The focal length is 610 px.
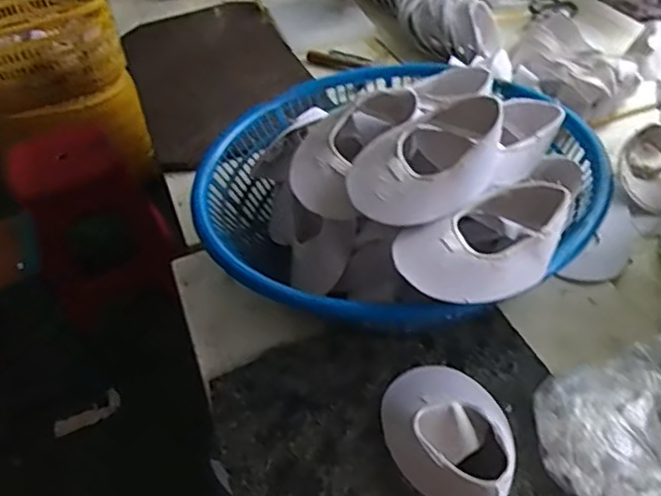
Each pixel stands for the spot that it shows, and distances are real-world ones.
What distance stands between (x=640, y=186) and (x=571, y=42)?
0.409m

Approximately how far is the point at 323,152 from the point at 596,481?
0.454 meters

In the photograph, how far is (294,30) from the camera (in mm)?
1343

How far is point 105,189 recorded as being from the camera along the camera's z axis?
5.600ft

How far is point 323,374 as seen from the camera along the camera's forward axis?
29.00 inches

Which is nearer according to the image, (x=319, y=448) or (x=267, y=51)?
(x=319, y=448)

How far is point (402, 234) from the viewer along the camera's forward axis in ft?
2.136

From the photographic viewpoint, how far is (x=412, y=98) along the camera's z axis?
74.2cm

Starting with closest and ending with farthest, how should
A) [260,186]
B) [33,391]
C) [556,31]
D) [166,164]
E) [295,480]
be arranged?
[295,480]
[260,186]
[166,164]
[556,31]
[33,391]

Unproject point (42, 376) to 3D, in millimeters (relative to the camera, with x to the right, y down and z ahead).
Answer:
(-818, 364, 1735)

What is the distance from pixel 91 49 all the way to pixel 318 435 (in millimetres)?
1638

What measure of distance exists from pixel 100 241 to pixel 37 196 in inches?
9.31

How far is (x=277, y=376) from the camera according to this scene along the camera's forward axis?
2.423 feet

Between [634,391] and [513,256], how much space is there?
202mm

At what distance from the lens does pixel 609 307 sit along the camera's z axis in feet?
2.575

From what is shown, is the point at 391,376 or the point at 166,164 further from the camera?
the point at 166,164

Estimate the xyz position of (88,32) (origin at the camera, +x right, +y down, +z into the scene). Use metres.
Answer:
(-0.749, -0.667, 1.889)

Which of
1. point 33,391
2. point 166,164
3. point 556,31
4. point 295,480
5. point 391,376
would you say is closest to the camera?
point 295,480

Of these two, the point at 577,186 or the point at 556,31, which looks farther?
the point at 556,31

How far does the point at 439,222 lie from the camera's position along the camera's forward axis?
2.105 ft

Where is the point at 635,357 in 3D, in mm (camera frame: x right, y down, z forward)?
(335, 120, 670)

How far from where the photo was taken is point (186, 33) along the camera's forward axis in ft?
5.036

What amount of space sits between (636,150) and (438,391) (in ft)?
1.937
